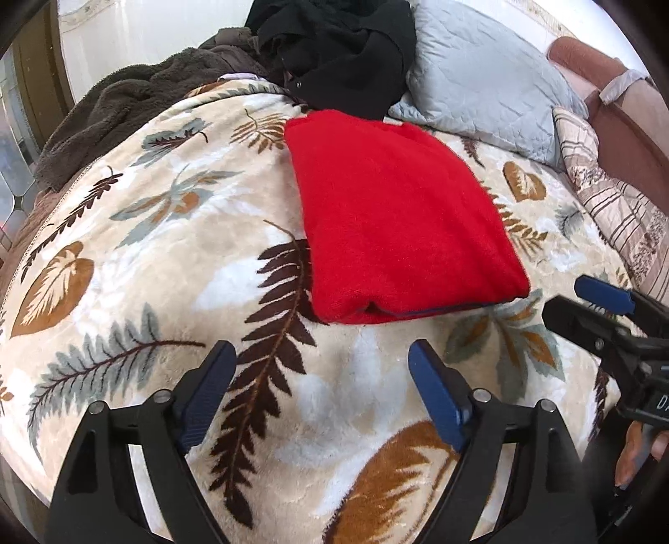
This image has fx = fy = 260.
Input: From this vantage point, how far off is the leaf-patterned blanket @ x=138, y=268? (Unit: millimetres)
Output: 184 millimetres.
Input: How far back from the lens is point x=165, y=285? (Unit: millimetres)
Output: About 179 millimetres from the camera.
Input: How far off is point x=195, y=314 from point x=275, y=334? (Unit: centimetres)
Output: About 6.3 centimetres.
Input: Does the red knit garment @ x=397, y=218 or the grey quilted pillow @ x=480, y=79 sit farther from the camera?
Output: The grey quilted pillow.
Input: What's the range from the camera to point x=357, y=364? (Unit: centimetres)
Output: 16.4 centimetres, roughly.
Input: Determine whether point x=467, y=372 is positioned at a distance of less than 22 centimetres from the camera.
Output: Yes.
